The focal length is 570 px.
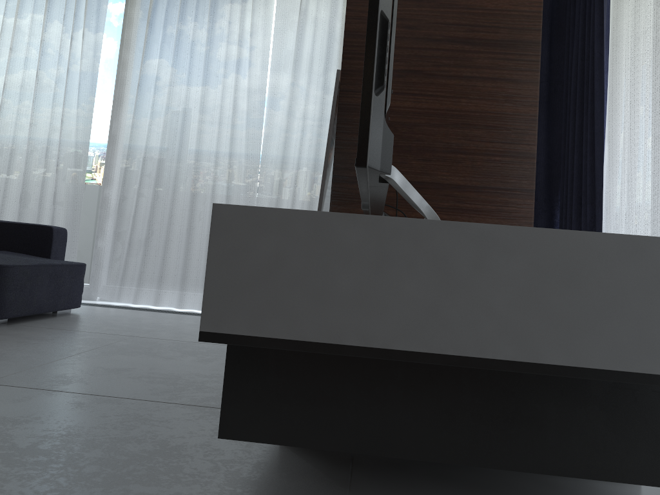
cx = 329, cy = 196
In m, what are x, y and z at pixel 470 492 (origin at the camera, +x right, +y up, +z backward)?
(0.28, -0.59, -1.13)

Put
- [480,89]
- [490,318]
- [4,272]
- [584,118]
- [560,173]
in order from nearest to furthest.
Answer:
[490,318], [480,89], [4,272], [584,118], [560,173]

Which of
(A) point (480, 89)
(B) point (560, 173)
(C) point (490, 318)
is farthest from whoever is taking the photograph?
(B) point (560, 173)

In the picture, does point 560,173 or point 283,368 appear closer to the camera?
point 283,368

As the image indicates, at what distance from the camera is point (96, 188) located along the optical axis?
4267 millimetres

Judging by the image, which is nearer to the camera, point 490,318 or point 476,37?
point 490,318

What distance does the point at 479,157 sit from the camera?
7.36 ft

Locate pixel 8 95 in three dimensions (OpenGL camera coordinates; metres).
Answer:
(-2.41, 0.76, -4.27)

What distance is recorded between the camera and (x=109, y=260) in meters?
4.01

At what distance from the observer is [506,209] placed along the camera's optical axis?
2.21 m

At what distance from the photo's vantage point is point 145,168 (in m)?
4.09

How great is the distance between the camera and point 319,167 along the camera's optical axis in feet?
13.0

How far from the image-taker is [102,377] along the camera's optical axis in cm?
183

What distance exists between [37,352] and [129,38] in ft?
9.05

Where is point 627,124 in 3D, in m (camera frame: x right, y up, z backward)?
(1.61, 0.39, -3.09)

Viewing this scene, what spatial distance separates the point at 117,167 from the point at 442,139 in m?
2.73

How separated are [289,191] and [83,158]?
1.55m

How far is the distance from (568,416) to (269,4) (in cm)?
377

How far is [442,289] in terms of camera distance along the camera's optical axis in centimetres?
80

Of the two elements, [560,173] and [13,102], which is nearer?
[560,173]

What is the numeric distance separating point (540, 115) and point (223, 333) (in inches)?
140

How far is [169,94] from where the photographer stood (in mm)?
4100

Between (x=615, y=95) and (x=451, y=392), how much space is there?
2790mm
